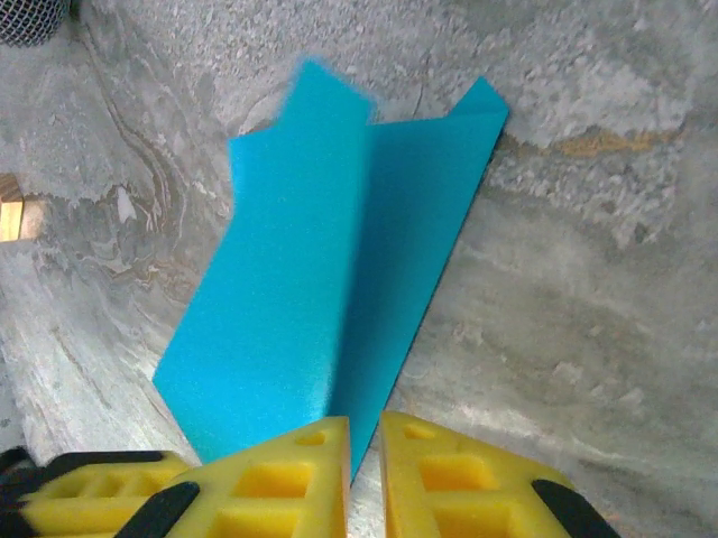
how far is the block at [11, 196] off the gripper centerline, left or right?
Options: 28 cm to the right | 28 cm to the left
28 cm to the left
Project the fingertip-to-block at [11, 196] vector onto the approach axis: how long is it?
Options: 27 cm | 50 cm
27 cm
